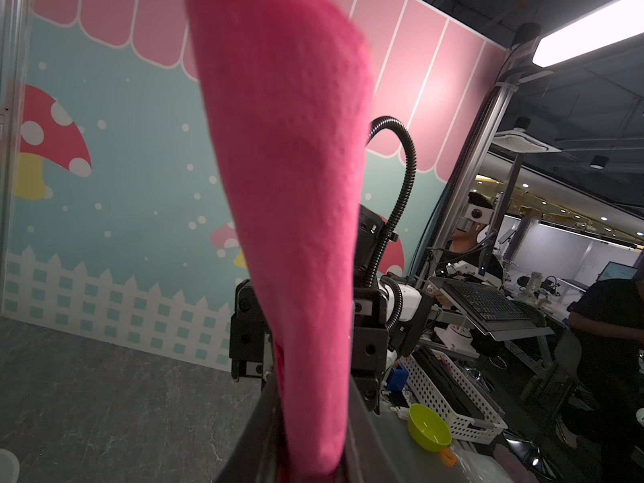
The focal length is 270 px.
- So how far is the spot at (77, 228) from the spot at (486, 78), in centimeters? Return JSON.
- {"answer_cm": 104.1}
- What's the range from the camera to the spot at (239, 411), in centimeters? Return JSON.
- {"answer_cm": 62.7}
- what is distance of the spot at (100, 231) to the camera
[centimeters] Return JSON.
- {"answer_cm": 62.8}
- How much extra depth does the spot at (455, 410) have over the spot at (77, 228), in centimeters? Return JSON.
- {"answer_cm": 19.9}
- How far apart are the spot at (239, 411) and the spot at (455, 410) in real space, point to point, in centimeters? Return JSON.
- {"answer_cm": 61.6}
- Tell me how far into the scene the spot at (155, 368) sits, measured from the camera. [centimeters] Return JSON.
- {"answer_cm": 64.0}
